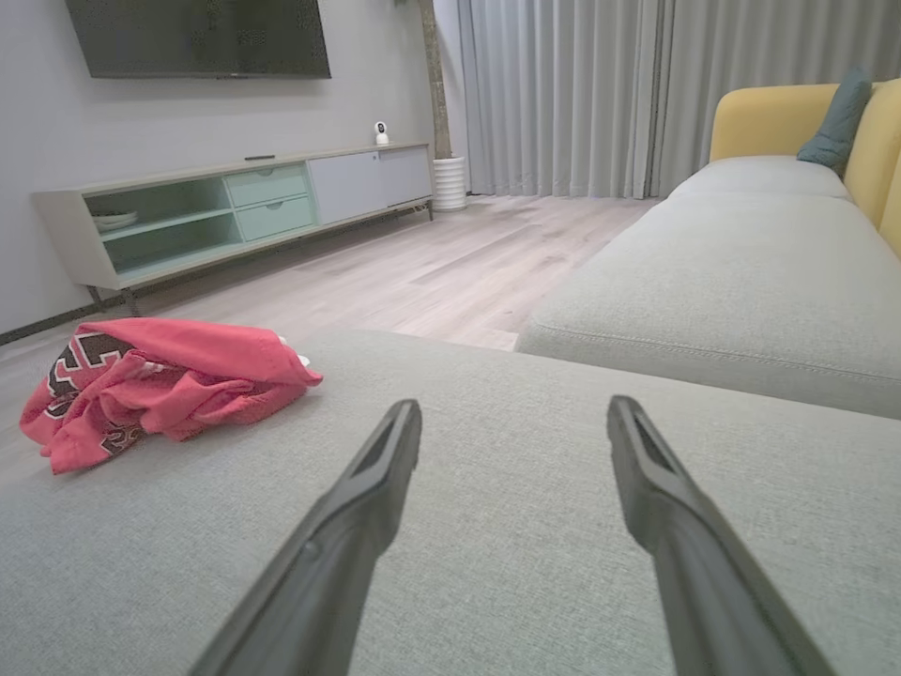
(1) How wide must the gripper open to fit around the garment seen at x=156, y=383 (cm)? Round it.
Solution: It measures about 11 centimetres.
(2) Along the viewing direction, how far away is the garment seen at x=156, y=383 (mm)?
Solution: The garment seen at x=156, y=383 sits about 371 millimetres away.
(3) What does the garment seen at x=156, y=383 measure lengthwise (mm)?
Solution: Around 245 millimetres, longest side.
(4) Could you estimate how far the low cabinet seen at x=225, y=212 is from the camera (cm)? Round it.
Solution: Depth: 201 centimetres.
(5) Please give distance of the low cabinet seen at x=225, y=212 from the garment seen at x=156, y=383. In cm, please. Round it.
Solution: roughly 203 centimetres
